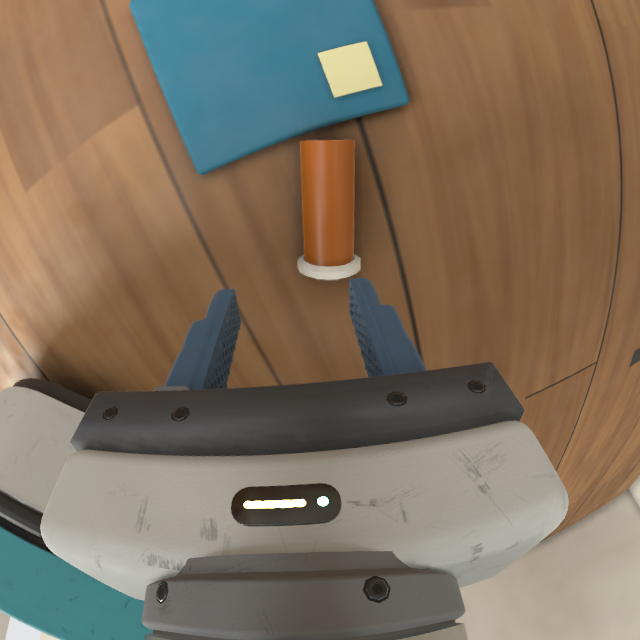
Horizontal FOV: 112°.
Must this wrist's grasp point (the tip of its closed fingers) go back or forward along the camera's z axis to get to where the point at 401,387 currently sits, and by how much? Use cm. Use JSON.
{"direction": "back", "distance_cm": 8.9}

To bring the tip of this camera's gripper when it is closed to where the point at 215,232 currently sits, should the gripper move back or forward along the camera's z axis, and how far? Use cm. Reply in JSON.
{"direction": "forward", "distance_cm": 7.3}

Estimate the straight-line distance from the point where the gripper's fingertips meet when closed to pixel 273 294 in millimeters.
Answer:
109

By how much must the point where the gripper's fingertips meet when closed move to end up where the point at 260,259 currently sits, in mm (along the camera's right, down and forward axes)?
(-34, -38, 88)

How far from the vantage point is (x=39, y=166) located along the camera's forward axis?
0.600 ft

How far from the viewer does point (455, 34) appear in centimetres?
16.2

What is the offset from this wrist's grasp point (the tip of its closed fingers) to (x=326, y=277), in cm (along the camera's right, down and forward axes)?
(1.8, -1.9, 5.6)

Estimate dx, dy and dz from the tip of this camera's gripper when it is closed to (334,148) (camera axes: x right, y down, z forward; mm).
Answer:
(22, -94, 16)

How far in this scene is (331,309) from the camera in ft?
0.92

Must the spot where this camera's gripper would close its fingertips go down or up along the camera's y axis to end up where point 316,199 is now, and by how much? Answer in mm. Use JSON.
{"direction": "up", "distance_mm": 67}

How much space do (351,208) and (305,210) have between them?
3.1 centimetres

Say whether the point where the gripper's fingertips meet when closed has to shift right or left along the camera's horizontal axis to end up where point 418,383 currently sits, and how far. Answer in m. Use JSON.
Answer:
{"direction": "right", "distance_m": 0.037}

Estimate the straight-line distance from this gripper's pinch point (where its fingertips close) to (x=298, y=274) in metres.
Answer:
0.10

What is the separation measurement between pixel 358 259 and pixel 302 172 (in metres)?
0.07

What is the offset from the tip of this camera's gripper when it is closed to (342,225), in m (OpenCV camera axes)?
(0.028, -0.052, 0.045)

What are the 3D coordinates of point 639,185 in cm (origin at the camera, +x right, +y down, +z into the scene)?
(36.6, -15.4, 22.2)

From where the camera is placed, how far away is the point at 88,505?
46mm

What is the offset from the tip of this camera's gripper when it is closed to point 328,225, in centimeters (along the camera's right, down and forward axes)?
(1.9, -5.1, 4.2)

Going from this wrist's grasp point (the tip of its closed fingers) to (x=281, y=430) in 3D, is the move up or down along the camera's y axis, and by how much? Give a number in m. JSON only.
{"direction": "down", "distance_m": 0.033}

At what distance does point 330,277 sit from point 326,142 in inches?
3.50
